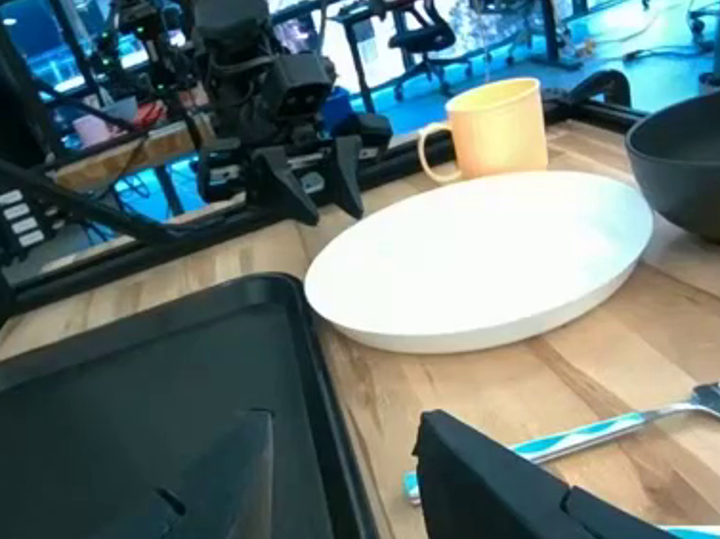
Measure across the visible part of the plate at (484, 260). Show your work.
True size ~ 24.7 cm
Opposite edges: (305, 295), (651, 232)
Size in the image = sqrt((651 - 305)**2 + (295 - 232)**2) = 352 px
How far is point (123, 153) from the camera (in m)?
1.718
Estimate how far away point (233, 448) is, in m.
0.088
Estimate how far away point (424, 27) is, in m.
3.943
